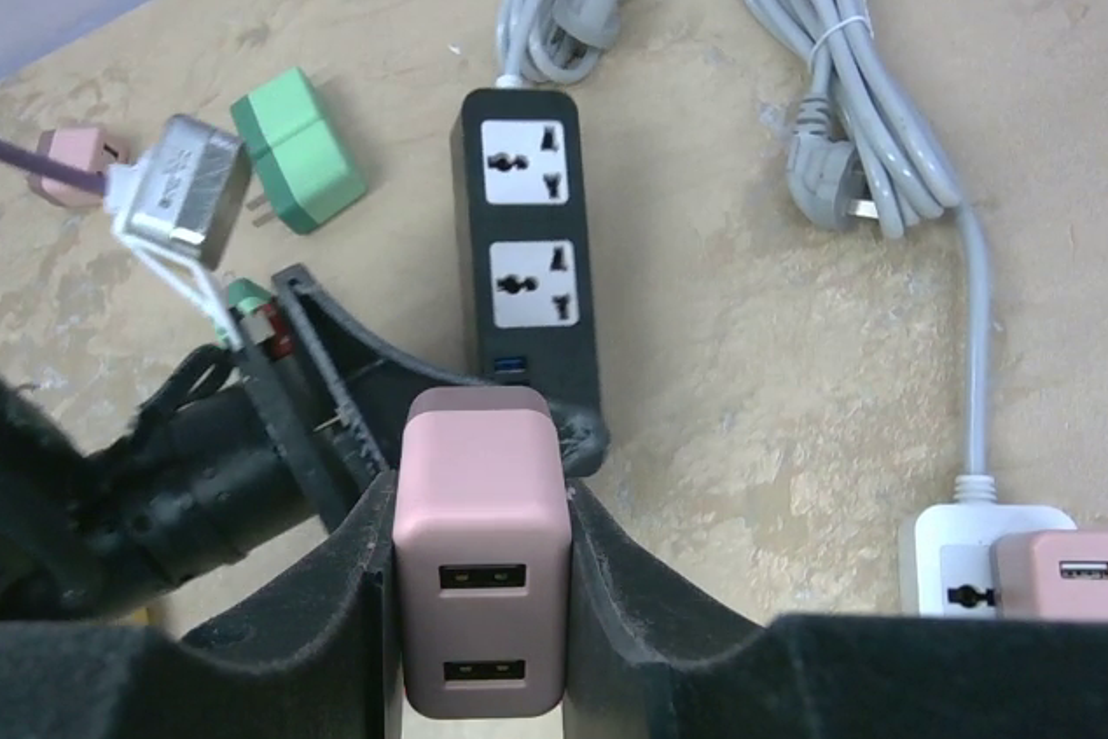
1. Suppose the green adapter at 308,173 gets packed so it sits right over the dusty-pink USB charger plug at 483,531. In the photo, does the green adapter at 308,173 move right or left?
right
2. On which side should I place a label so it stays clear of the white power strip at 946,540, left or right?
left
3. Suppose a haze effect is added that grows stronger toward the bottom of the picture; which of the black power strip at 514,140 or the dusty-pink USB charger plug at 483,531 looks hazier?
the dusty-pink USB charger plug
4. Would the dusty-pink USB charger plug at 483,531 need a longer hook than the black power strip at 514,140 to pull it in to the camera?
no
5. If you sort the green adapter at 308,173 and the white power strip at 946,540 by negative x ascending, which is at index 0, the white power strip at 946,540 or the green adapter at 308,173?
the white power strip
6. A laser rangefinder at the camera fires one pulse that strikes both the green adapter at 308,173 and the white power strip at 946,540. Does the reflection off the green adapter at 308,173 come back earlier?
no
